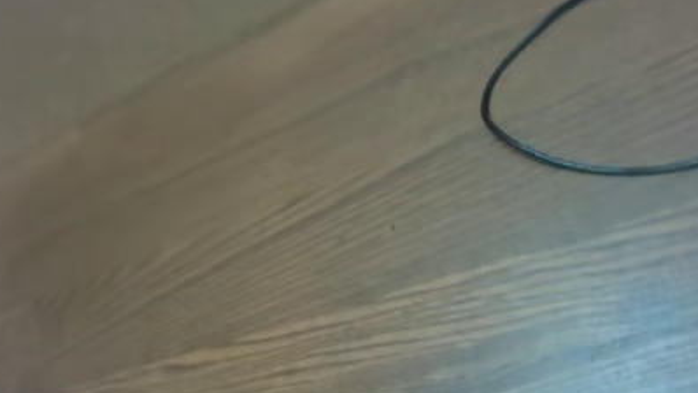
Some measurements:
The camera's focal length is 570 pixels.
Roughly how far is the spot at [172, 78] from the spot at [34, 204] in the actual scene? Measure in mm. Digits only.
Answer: 253
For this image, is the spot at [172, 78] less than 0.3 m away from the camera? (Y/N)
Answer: N
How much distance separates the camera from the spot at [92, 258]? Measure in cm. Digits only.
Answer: 63.8
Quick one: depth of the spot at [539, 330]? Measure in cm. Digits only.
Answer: 36.5
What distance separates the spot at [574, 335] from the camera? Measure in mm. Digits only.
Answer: 353
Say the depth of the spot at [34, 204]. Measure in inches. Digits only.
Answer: 29.7
